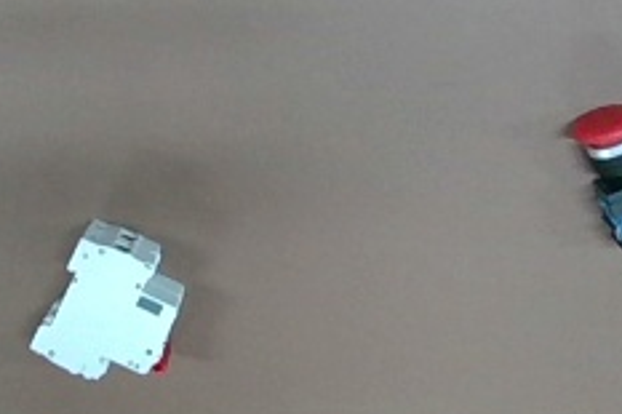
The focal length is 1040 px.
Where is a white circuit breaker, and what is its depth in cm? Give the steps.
Location: (118, 311)
Edge pixels: (86, 378), (152, 238)
Size in pixels = sqrt((152 - 86)**2 + (378 - 238)**2) = 155 px
Real size ~ 8.5 cm
Distance = focal length * real size / size in pixels = 1040 * 8.5 / 155 = 57.0 cm
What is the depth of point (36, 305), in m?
0.603
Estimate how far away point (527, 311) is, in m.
0.598
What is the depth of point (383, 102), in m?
0.580
